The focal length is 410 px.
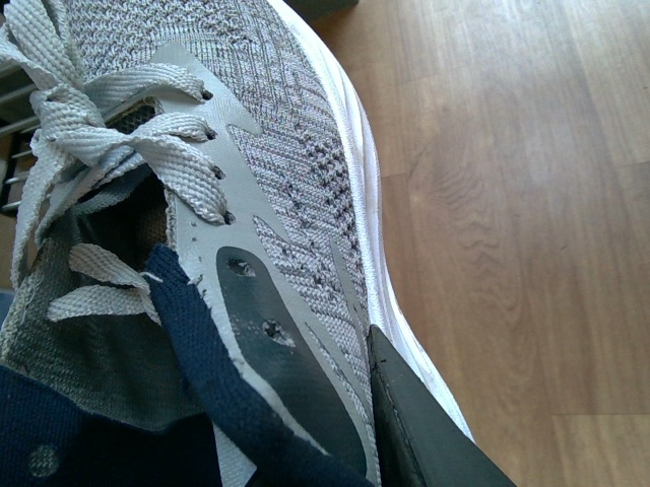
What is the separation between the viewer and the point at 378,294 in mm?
107

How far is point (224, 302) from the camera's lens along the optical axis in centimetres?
6.2

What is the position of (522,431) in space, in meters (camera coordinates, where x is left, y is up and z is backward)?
(-0.210, -0.195, -0.427)

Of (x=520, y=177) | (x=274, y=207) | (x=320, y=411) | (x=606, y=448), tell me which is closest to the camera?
(x=320, y=411)

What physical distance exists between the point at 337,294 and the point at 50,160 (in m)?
0.065

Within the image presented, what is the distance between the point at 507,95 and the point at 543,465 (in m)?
0.438

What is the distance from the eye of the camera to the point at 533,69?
0.520 m

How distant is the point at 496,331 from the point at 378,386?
435mm

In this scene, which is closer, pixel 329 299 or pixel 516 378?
pixel 329 299

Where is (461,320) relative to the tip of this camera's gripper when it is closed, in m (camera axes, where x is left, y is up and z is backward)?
(-0.154, -0.063, -0.379)

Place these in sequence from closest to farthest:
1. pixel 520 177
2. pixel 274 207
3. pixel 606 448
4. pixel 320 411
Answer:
pixel 320 411 < pixel 274 207 < pixel 606 448 < pixel 520 177

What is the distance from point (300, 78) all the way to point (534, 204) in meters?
0.453

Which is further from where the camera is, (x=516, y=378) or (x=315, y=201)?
(x=516, y=378)

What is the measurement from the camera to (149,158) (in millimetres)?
73

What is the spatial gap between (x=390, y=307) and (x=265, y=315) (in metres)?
0.064

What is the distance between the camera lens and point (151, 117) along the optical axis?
0.288 feet

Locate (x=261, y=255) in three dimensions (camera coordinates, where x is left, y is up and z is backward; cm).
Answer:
(1.1, -0.1, -7.2)

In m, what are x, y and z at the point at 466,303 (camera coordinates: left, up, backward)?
(-0.169, -0.066, -0.482)

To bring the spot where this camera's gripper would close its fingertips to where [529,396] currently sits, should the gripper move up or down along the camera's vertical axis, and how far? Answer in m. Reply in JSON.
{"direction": "down", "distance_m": 0.137}

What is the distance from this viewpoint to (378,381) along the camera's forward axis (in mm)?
76

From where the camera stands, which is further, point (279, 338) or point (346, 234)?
point (346, 234)

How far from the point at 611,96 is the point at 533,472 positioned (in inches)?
17.24

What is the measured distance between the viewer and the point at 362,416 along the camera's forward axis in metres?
0.071

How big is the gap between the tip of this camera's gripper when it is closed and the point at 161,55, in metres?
0.087

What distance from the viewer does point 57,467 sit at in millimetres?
84

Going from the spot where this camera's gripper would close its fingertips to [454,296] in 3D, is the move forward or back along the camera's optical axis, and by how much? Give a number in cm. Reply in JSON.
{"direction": "forward", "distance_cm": 38.8}

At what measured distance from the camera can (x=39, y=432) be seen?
0.081m
